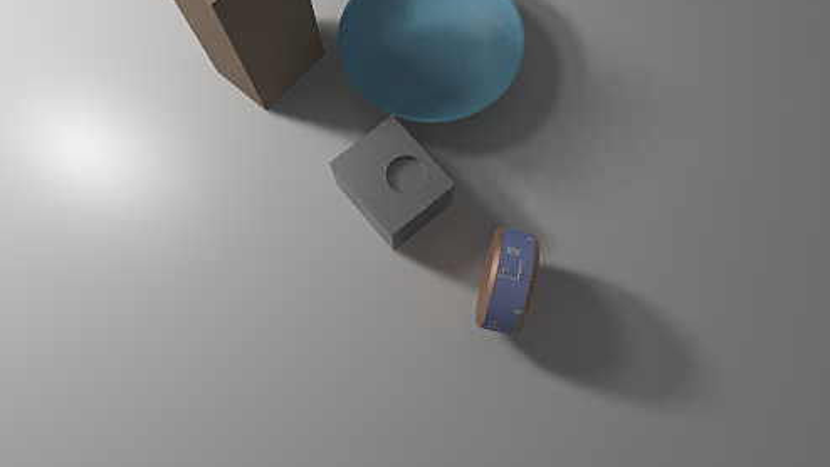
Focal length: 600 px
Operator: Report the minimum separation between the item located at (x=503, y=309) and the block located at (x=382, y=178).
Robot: 5.1 cm.
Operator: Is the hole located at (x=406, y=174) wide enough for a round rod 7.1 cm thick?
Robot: No.
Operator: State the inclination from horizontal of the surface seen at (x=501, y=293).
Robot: 25°.
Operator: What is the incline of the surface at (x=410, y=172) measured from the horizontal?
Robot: 1°.
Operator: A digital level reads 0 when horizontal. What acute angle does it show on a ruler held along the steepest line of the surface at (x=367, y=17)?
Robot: 47°.
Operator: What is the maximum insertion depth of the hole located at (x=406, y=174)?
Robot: 0.7 cm.
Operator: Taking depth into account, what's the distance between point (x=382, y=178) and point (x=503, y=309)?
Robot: 14.8 cm.
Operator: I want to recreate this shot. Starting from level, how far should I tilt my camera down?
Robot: 76°.
